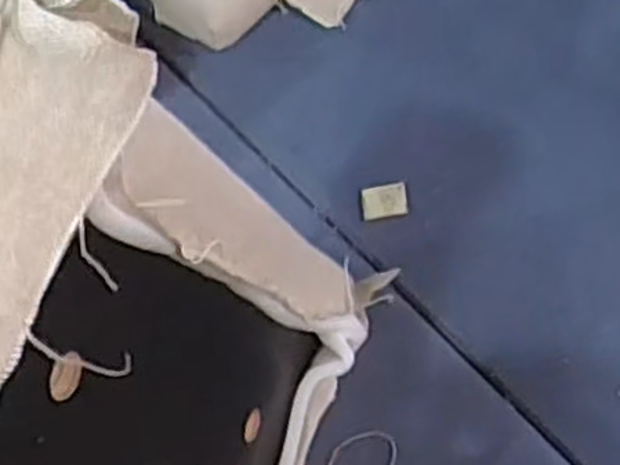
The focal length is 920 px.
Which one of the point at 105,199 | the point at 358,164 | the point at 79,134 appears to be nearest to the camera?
the point at 79,134

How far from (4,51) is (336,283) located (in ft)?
1.21

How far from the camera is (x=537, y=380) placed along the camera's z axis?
2.280ft

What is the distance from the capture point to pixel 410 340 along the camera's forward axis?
0.71 m

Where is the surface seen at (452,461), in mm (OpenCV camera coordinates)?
(106, 171, 683)

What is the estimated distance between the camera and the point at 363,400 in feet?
2.29

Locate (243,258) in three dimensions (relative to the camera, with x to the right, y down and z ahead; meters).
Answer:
(-0.037, 0.015, 0.520)

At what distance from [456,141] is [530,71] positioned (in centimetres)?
9.9

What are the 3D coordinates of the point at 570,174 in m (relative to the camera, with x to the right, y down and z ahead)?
(0.217, -0.048, 0.748)

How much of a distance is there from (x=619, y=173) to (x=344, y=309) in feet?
0.87

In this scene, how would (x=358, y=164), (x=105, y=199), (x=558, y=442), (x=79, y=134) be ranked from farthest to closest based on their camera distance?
(x=358, y=164) > (x=558, y=442) > (x=105, y=199) > (x=79, y=134)

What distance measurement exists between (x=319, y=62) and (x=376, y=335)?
24.3 cm

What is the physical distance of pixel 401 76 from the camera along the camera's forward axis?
0.78 m

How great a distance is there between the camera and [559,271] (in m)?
0.71

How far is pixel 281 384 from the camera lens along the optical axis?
0.64m

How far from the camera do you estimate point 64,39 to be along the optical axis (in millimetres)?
305

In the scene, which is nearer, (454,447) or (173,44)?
(454,447)

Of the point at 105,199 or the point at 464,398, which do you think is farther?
the point at 464,398

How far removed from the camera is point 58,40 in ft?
1.00

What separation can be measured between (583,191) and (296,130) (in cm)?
24.6

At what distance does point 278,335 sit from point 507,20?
1.193 feet

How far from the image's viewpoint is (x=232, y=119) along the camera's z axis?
0.80 m

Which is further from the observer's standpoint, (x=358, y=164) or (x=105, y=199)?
(x=358, y=164)
